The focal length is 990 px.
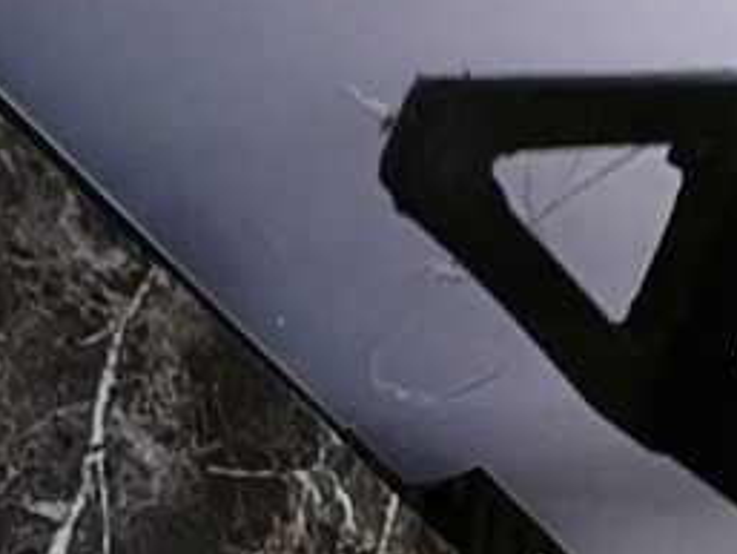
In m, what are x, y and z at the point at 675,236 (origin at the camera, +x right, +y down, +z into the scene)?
(0.051, -0.007, 0.159)

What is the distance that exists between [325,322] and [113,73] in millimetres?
172

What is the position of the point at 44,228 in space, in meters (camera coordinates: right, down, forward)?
(-0.132, -0.021, 0.386)

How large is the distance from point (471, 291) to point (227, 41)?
6.96 inches

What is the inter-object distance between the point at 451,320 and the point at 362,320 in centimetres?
4.7

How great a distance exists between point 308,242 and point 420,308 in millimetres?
69

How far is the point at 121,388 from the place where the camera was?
0.37 meters

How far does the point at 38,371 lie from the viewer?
342mm

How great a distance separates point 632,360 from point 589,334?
12 millimetres

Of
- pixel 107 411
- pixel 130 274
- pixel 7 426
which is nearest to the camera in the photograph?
pixel 7 426

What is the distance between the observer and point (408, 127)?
0.12m

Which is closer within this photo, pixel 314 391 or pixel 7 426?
pixel 7 426

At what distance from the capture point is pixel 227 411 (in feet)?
1.37

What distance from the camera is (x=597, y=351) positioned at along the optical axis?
15.0 centimetres

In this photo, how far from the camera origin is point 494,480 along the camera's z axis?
1.884 feet

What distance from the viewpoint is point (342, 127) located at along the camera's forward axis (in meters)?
0.47

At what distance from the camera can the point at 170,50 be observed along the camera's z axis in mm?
456

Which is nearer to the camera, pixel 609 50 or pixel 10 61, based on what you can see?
pixel 609 50

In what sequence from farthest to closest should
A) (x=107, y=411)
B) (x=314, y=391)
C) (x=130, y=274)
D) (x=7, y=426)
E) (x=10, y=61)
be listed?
(x=314, y=391), (x=10, y=61), (x=130, y=274), (x=107, y=411), (x=7, y=426)

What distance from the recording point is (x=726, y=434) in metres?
0.16

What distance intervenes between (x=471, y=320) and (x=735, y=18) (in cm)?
20.6

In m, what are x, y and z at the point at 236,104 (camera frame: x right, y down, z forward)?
(-0.063, -0.083, 0.467)
